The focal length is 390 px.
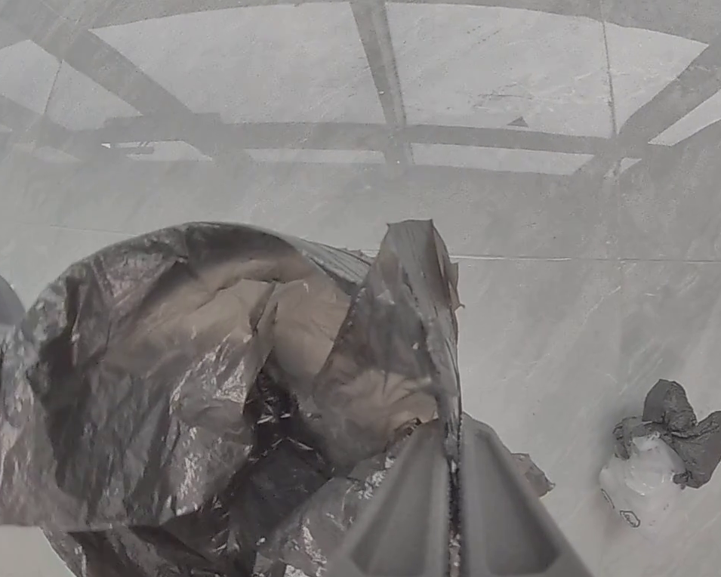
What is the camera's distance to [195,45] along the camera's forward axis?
44.7 centimetres

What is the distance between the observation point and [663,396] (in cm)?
27.5

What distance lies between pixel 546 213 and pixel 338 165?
226mm

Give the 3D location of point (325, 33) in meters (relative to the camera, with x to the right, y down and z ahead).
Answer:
(-0.053, -0.299, 0.414)

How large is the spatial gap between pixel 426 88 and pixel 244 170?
0.732 feet

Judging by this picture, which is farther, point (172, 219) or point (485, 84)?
point (172, 219)

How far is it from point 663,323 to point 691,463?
0.156m

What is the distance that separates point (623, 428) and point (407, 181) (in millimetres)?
329

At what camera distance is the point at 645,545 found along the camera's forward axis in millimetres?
346

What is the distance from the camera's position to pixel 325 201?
411 mm

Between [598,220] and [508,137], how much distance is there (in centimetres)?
13.3

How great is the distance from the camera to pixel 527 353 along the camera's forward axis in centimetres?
37.2

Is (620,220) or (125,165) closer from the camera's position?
(620,220)

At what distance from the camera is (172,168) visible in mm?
447

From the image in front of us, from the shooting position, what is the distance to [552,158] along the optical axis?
0.366 meters

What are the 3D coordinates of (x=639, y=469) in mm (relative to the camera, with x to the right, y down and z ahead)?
(238, 175, 288)

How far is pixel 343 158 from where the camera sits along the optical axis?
0.408m

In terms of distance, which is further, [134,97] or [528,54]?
[134,97]

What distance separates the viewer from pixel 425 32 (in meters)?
0.392

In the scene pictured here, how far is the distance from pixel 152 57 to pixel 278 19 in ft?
0.614

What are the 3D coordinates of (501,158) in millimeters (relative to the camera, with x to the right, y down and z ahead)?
(146, -135, 377)
